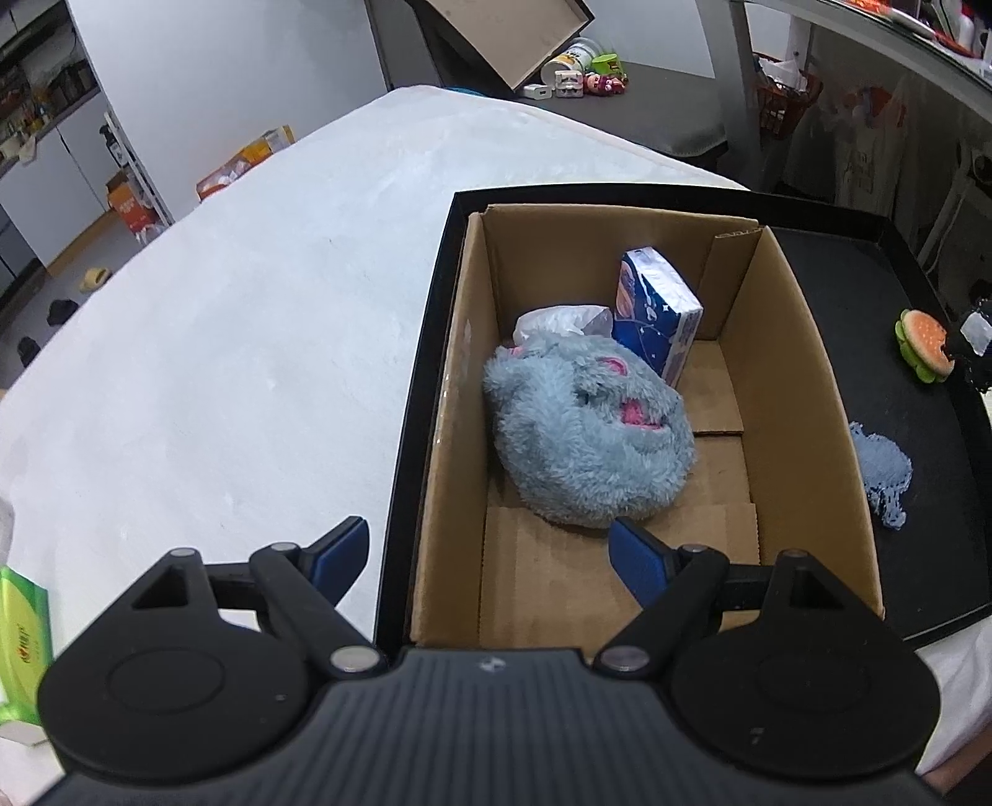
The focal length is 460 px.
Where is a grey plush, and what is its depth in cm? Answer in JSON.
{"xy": [589, 434], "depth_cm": 18.0}
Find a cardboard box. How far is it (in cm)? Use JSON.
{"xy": [800, 397], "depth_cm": 17.1}
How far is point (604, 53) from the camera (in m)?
0.654
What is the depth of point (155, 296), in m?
0.417
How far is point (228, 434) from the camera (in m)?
0.294
